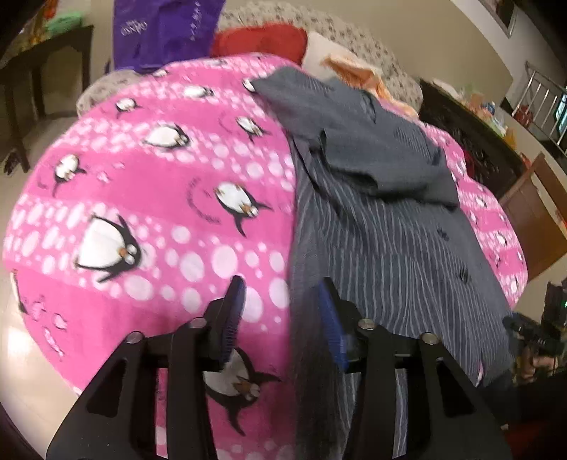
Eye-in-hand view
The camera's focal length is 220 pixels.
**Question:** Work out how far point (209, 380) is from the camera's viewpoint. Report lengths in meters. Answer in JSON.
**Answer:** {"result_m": 0.10}

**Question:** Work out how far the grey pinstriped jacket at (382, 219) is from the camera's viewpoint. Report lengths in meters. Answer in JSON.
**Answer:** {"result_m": 0.21}

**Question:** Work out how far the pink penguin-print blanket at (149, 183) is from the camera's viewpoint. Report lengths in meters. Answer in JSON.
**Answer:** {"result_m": 0.16}

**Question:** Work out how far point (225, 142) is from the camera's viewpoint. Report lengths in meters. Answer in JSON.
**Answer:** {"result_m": 0.23}

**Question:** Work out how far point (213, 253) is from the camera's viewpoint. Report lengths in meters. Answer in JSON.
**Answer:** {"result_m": 0.15}

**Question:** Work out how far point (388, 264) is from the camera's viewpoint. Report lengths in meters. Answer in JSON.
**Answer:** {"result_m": 0.18}

